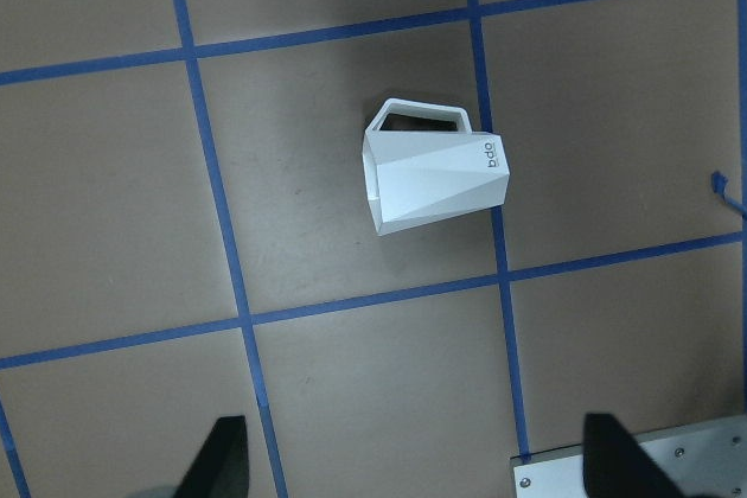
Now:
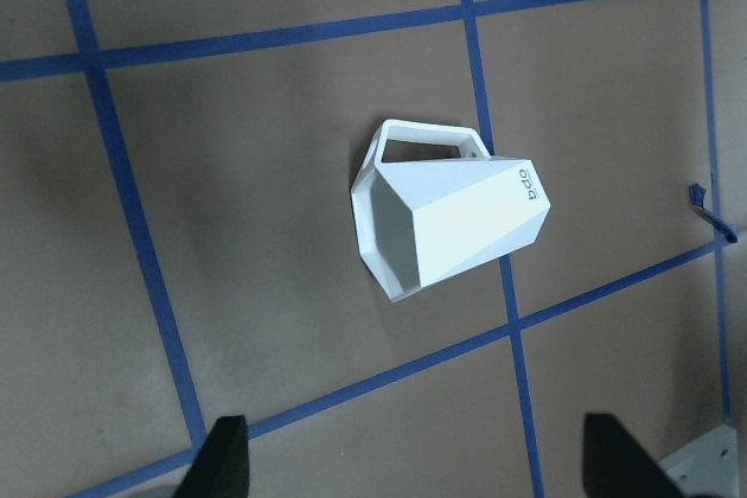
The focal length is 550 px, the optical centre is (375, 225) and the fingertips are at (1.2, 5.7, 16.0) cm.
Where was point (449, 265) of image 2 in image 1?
[404, 211]
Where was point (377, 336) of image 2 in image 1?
[378, 264]
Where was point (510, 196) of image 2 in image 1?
[470, 163]
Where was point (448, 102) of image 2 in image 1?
[452, 86]
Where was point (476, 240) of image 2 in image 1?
[432, 195]
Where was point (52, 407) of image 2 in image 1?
[153, 272]
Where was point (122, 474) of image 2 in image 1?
[194, 324]
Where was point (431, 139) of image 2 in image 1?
[427, 115]
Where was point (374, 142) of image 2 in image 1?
[377, 115]
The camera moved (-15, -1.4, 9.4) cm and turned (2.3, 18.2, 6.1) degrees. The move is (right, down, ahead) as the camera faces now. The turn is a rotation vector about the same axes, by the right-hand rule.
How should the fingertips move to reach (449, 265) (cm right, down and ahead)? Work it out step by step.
In image 1: (404, 211)
Lens distortion: small
With the camera's turn undone = (404, 211) rotated by (-2.3, -18.2, -6.1) degrees = (226, 240)
Shift in x = 226 - 449 = -223 px
Pixels from centre = 226 - 375 = -149 px
Depth = (focal length · move right - pixels from centre · move ahead) / shift = (550 · (-15) - (-149) · 9.4) / (-223) = (-8250 - (-1400.6)) / (-223) = -6849.4 / (-223) = 30.7 cm
Right of the camera = (x - centre x) · depth / focal length = (449 - 375) · 30.7 / 550 = 4.1 cm
Down from the camera = (y - centre y) · depth / focal length = (265 - 225) · 30.7 / 550 = 2.2 cm
Offset = (right, down, depth) - fingertips = (4.1, 2.2, 30.7) - (1.2, 5.7, 16.0) = (2.9, -3.5, 14.7) cm
Is that point where the fingertips would close? no
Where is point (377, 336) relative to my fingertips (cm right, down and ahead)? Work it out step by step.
In image 1: (378, 264)
Lens distortion: small
With the camera's turn undone = (378, 264) rotated by (-2.3, -18.2, -6.1) degrees = (203, 298)
Shift in x = 203 - 377 = -174 px
Pixels from centre = 203 - 375 = -172 px
Depth = (focal length · move right - pixels from centre · move ahead) / shift = (550 · (-15) - (-172) · 9.4) / (-174) = (-8250 - (-1616.8)) / (-174) = -6633.2 / (-174) = 38.1 cm
Right of the camera = (x - centre x) · depth / focal length = (377 - 375) · 38.1 / 550 = 0.1 cm
Down from the camera = (y - centre y) · depth / focal length = (336 - 225) · 38.1 / 550 = 7.7 cm
Offset = (right, down, depth) - fingertips = (0.1, 7.7, 38.1) - (1.2, 5.7, 16.0) = (-1.1, 2.0, 22.1) cm
Is that point where the fingertips would close? no
